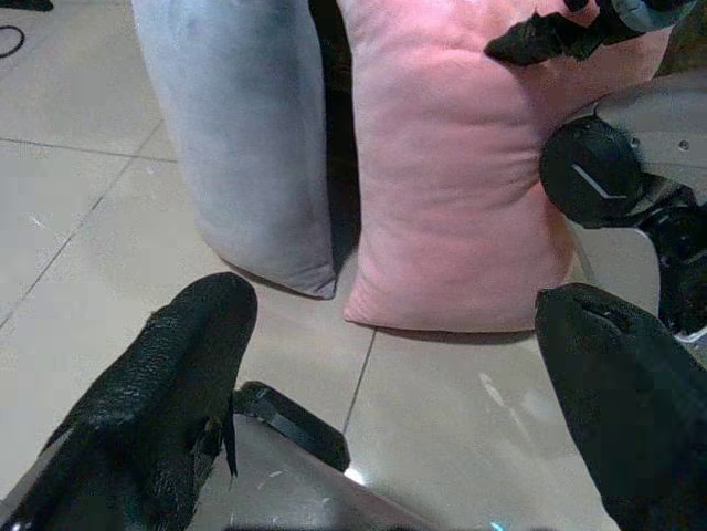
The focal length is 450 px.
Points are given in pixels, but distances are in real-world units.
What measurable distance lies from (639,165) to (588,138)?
39mm

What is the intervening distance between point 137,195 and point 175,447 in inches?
33.04

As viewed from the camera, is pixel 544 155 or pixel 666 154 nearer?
pixel 666 154

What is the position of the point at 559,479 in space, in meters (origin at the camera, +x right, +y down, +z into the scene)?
(0.220, 0.236, 0.496)

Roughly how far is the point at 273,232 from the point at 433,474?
34.1cm

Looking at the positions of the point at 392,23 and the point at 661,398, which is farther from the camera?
the point at 392,23

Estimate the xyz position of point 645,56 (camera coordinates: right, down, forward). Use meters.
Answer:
(0.210, -0.154, 0.331)

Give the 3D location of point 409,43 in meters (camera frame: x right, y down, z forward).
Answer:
(0.039, -0.178, 0.361)

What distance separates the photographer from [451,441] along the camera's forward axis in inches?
20.79

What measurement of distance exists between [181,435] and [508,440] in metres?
0.53

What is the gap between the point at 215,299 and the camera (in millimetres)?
82

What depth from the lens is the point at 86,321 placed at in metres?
0.67

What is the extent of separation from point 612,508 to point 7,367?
806 millimetres

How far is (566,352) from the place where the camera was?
0.294 feet

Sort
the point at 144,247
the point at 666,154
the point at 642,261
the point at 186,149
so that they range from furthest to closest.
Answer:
the point at 144,247
the point at 186,149
the point at 642,261
the point at 666,154

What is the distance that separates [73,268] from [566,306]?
822 millimetres

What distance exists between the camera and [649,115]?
0.979ft

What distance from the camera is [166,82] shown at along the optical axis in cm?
47.5

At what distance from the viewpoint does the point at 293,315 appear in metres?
0.63

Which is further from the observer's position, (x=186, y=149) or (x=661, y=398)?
(x=186, y=149)

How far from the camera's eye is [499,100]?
0.35m

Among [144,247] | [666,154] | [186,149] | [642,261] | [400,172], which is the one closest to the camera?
[666,154]

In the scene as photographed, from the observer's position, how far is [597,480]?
78 millimetres
